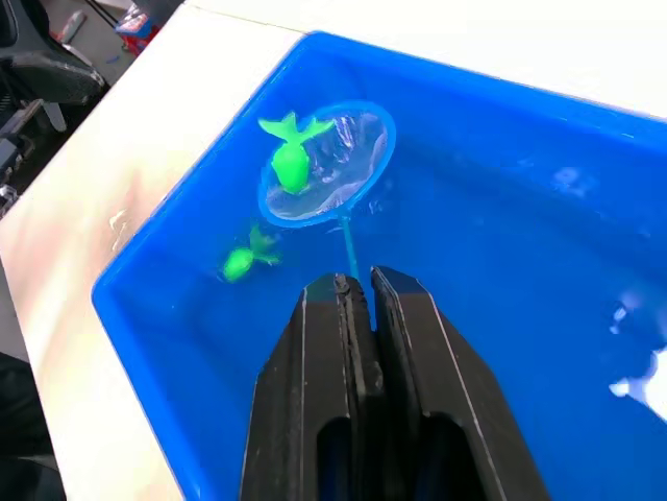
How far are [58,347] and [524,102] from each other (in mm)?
399

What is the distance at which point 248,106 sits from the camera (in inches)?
8.92

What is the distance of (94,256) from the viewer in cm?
39.3

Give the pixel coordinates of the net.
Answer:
(328, 166)

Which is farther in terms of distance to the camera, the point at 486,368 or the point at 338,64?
the point at 338,64

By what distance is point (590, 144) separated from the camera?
14.5 centimetres

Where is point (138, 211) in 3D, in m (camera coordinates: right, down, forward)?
(-0.187, -0.034, 0.386)

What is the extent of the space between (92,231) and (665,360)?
0.463 meters

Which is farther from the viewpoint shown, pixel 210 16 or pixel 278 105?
pixel 210 16

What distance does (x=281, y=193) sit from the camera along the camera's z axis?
195mm

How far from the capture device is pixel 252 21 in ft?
1.462

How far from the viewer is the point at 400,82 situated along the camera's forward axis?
197 millimetres

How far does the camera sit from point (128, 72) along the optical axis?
0.547 metres

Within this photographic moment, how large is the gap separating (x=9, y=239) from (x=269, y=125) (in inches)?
19.51

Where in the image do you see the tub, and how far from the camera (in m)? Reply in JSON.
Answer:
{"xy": [542, 125], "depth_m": 0.154}

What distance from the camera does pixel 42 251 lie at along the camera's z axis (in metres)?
0.455

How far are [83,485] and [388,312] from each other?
29.3 centimetres

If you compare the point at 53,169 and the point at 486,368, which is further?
the point at 53,169

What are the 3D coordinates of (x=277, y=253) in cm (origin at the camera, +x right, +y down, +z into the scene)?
(-3.3, 0.4, 24.2)
